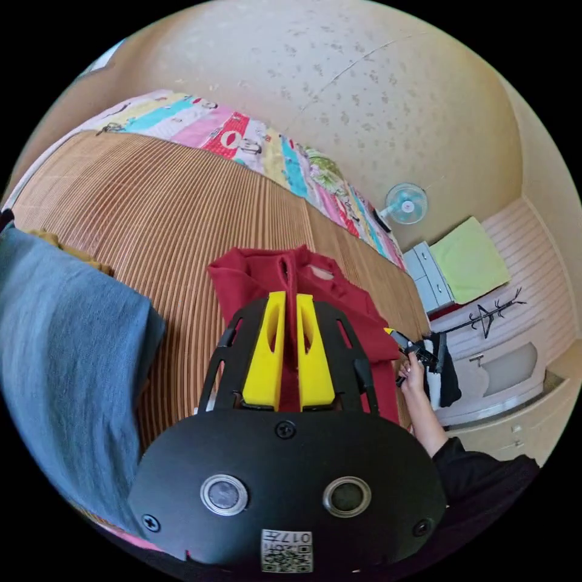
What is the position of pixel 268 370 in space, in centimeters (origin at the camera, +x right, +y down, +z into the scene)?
(-1.1, 3.3, 7.2)

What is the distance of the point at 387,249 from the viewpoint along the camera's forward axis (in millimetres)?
1083

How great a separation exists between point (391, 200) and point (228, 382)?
5.526 ft

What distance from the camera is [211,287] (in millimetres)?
248

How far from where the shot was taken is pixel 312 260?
1.363 ft

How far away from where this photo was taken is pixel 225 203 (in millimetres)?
333

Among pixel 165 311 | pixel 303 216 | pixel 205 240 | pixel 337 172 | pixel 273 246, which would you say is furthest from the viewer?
pixel 337 172

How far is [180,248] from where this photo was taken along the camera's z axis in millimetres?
239

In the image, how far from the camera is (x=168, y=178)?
0.260 m

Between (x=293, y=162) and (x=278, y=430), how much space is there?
1019mm

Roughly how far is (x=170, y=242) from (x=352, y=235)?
0.744 m

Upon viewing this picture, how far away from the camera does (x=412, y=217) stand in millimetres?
1188

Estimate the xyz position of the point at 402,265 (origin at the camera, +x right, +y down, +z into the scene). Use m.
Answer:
(0.875, -0.243, 1.184)

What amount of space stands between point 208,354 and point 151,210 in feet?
0.883

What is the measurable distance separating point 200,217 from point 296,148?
1.041 meters

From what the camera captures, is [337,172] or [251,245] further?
[337,172]

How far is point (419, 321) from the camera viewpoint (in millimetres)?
926

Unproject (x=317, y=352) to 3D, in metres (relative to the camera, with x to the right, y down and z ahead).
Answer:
(0.012, 0.027, 0.080)

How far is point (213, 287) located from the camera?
0.820 ft

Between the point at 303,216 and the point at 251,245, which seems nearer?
the point at 251,245

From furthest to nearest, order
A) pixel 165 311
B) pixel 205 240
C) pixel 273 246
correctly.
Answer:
pixel 273 246
pixel 205 240
pixel 165 311

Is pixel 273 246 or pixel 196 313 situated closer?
pixel 196 313

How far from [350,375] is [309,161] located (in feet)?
4.016
